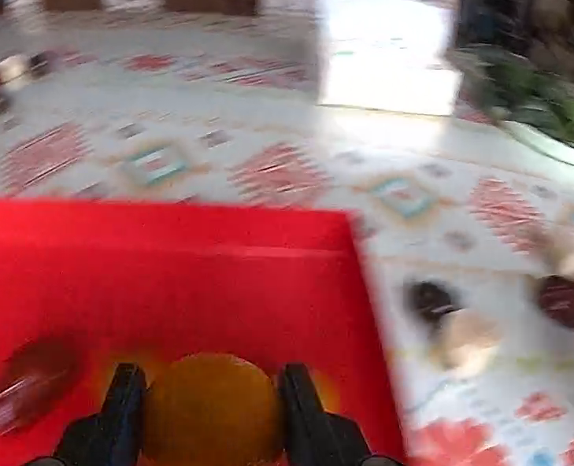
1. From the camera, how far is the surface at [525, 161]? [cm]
approx. 44.7 cm
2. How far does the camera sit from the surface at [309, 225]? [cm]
approx. 27.5 cm
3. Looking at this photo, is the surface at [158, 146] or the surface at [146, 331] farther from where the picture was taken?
the surface at [158, 146]
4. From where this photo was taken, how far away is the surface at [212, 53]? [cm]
approx. 54.4 cm
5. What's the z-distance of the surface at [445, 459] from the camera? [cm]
approx. 20.2 cm
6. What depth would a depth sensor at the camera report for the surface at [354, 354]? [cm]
approx. 23.7 cm
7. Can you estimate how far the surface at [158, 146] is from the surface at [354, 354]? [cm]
approx. 22.8 cm
